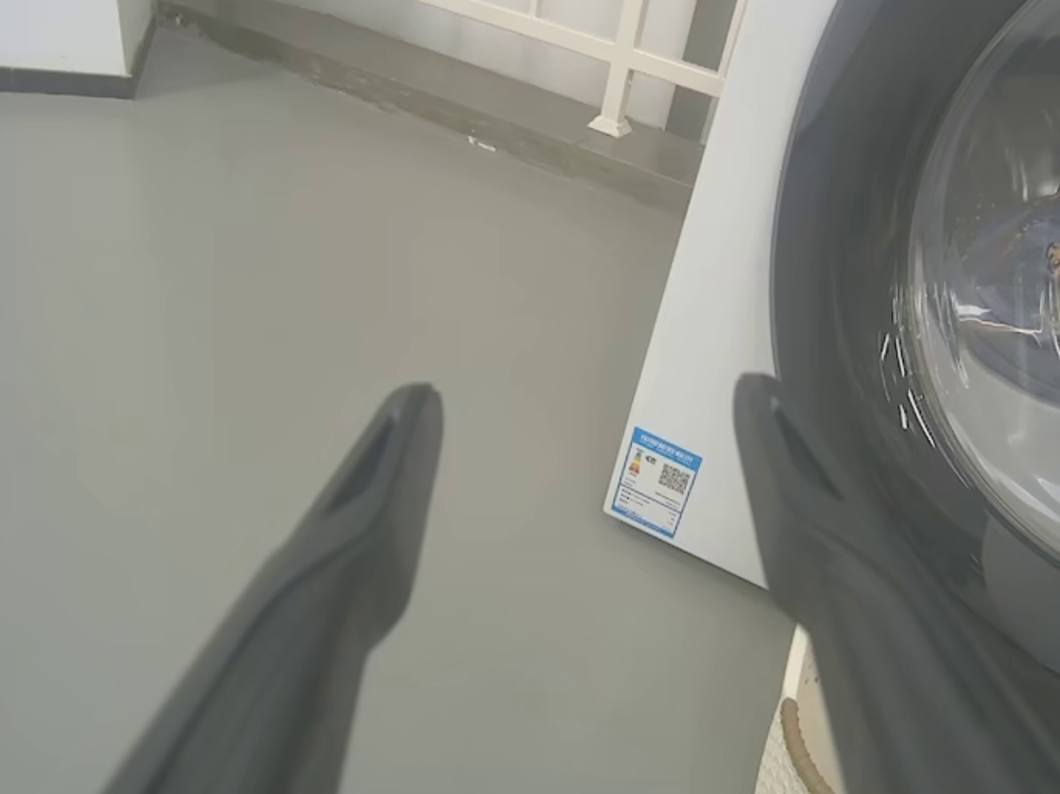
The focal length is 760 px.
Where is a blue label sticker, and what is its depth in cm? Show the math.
Position in the image: (660, 468)
Edge pixels: (619, 469), (688, 497)
Size in the image = sqrt((688 - 619)**2 + (497 - 469)**2) = 74 px
Real size ~ 6.7 cm
Distance = focal length * real size / size in the image = 760 * 6.7 / 74 = 68.8 cm
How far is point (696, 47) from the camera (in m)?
1.412
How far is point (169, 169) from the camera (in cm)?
120.6
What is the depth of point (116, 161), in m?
1.195
